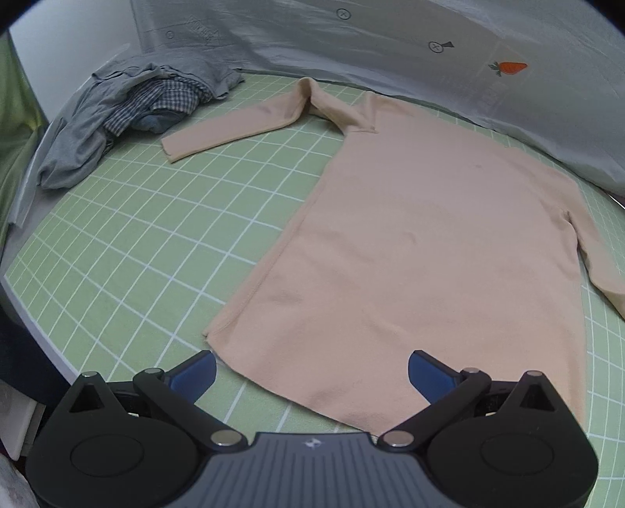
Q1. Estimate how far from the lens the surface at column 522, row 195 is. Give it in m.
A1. 0.334 m.

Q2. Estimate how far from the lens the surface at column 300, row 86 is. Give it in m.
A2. 0.377 m.

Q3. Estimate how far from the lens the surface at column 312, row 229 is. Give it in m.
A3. 0.290 m.

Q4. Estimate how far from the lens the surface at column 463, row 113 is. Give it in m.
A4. 0.453 m.

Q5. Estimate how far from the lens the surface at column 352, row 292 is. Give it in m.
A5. 0.252 m.

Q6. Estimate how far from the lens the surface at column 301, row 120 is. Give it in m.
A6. 0.413 m.

